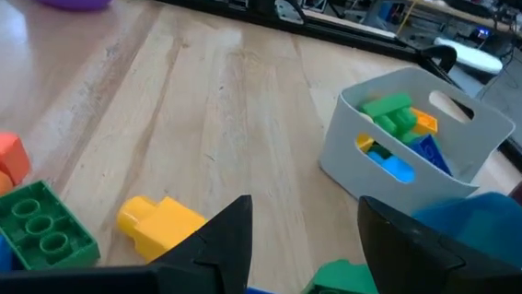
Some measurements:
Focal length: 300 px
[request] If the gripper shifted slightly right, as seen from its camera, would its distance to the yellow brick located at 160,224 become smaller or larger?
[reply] Larger.
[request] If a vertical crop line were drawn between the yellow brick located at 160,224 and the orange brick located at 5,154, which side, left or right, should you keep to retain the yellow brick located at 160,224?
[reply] Right.
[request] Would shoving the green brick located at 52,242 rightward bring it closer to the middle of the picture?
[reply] Yes.
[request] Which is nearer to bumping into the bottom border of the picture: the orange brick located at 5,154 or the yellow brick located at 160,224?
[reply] The yellow brick.
